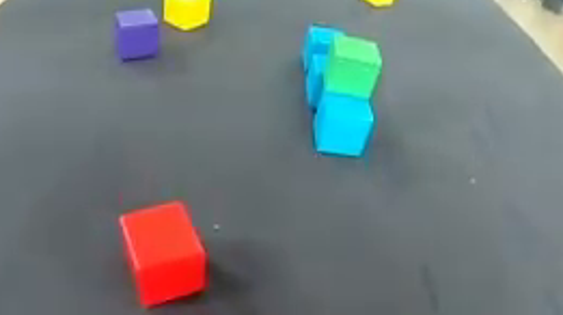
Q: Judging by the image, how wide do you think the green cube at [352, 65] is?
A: 0.031 m
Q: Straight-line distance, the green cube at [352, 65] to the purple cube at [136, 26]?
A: 0.170 m
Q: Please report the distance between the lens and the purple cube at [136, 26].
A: 0.300 m
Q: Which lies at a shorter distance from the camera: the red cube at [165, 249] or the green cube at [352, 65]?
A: the red cube
